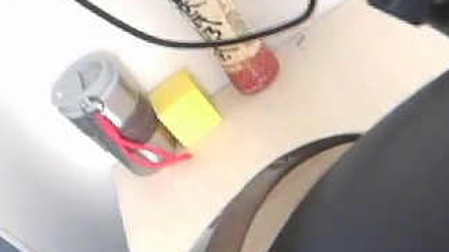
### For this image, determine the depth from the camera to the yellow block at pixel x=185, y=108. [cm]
74.4 cm.

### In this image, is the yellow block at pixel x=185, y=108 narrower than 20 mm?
No.

